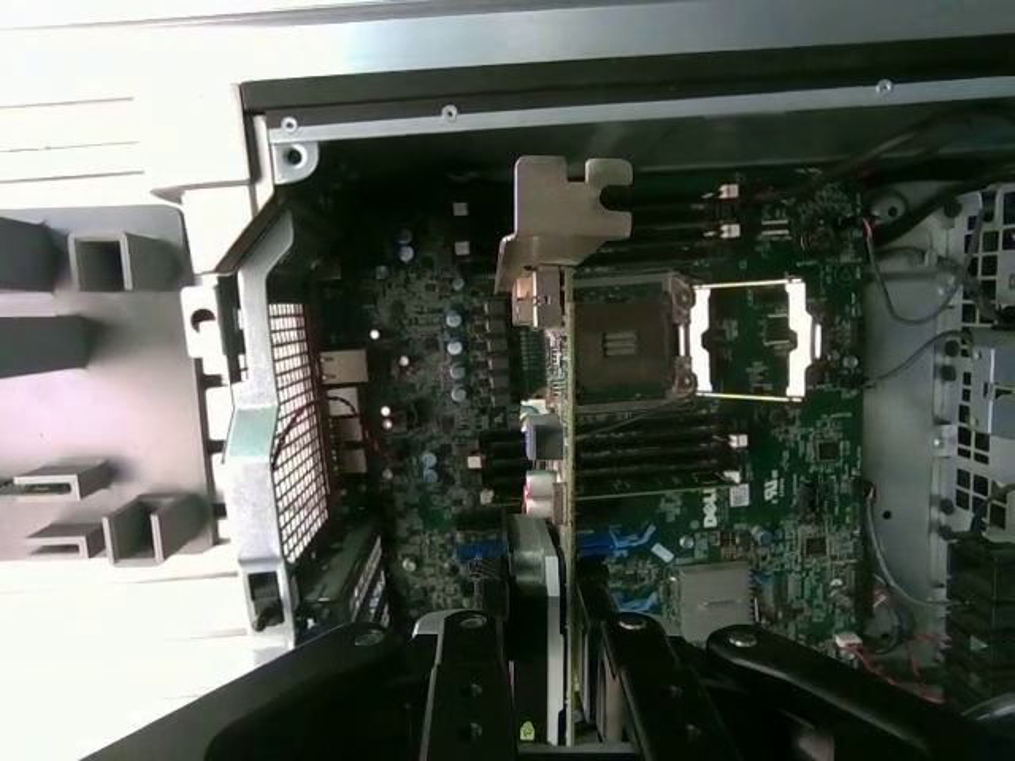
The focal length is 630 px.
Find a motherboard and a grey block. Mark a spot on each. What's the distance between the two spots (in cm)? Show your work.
Motherboard: pixel (706, 371), depth ≈ 34.5 cm
Grey block: pixel (61, 539), depth ≈ 35.1 cm
Offset across the image ≈ 37.6 cm
Depth offset = 35.1 - 34.5 = 0.6 cm
Distance = √(offset across the image² + depth offset²) = √(37.6² + 0.6²) = 37.6 cm
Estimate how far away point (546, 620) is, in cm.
13.6
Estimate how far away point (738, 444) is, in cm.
34.6
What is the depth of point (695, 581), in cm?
37.0
